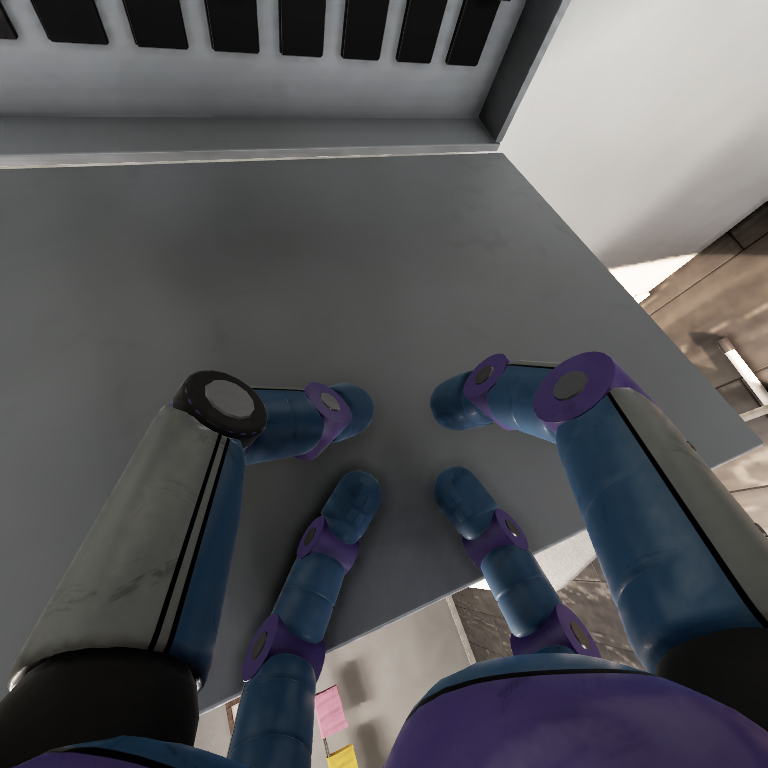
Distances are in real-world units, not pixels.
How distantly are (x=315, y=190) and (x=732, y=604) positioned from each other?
1.143ft

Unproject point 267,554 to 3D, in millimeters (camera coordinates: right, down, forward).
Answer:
(-53, 77, 171)

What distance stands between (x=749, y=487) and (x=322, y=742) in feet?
11.433

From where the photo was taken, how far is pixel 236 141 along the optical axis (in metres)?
0.327

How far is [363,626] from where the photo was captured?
0.533ft

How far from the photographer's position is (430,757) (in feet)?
0.083

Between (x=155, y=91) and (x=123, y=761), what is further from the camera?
(x=155, y=91)

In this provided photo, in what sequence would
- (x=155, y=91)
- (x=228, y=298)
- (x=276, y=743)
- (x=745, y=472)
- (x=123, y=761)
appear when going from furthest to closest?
(x=745, y=472) > (x=155, y=91) > (x=228, y=298) > (x=276, y=743) > (x=123, y=761)

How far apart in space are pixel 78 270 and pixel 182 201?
0.091m

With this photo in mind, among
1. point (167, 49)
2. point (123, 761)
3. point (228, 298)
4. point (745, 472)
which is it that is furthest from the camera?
point (745, 472)

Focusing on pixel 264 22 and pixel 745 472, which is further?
pixel 745 472

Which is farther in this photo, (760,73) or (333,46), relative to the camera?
(760,73)

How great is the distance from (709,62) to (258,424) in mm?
766

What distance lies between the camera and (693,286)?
1154 mm

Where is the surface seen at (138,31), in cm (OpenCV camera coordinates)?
(-17.3, -24.8, 26.6)

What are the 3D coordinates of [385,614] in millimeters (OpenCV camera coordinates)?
(1, 102, 166)

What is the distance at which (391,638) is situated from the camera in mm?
3362

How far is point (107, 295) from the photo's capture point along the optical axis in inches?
9.00

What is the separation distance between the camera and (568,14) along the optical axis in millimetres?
390

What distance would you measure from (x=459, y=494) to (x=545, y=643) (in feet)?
0.190

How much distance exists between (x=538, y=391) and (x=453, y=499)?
0.082 meters

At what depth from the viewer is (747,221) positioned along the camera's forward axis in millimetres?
1004

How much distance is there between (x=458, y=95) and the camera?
1.296 ft
